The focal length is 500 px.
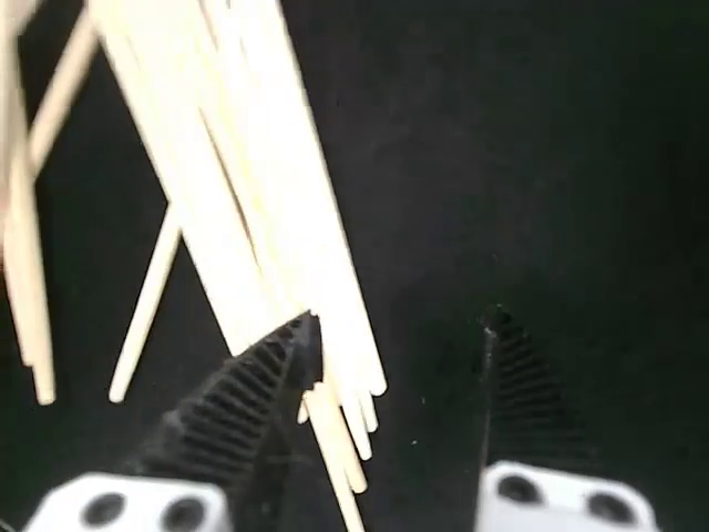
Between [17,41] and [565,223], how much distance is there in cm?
16.4

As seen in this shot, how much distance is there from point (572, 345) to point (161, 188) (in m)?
0.139

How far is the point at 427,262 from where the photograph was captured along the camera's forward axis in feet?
0.515

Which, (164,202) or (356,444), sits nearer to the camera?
(164,202)

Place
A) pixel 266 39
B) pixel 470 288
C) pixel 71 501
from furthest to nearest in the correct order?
pixel 470 288 > pixel 266 39 > pixel 71 501

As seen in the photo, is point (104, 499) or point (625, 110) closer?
point (104, 499)

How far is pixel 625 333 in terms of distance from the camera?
0.166m

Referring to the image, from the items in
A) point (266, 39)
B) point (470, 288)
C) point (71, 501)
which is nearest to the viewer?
point (71, 501)

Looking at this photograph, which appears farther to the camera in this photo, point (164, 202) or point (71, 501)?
point (164, 202)

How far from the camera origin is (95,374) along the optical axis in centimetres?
16.8

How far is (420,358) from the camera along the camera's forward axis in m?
0.169

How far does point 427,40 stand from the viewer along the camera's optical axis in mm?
135

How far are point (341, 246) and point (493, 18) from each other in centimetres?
7.5

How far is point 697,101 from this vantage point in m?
0.140

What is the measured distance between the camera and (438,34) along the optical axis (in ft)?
0.442

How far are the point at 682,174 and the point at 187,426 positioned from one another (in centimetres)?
14.9

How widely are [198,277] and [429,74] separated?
3.57 inches

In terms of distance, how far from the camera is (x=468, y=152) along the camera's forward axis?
5.72 inches

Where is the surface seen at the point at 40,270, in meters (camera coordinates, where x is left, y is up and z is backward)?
(0.095, -0.004, -0.157)

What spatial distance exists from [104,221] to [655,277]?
0.170 meters

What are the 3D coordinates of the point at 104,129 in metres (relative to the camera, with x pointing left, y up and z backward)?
(0.069, 0.037, -0.143)

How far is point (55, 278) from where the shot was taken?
15.8 centimetres

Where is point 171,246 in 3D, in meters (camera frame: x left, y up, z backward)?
(0.054, 0.004, -0.153)
